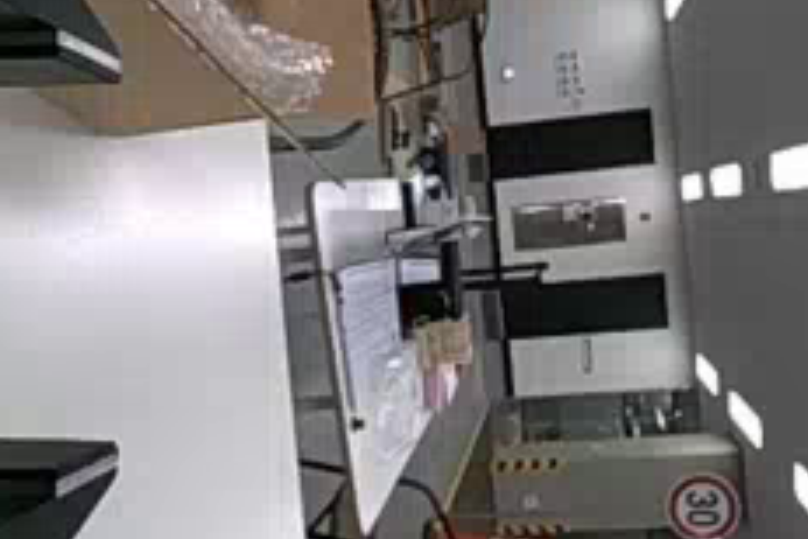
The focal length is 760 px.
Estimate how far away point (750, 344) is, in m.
7.010
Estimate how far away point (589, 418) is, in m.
10.443
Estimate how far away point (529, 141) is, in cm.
1023.0
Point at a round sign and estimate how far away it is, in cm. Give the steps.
Pixel: (704, 505)
Endpoints: (669, 509), (739, 509)
Size in the image = 739 - 669 = 70 px
Real size ≈ 44.5 cm
Depth = focal length · real size / size in the image = 760 · 44.5 / 70 = 483.1 cm
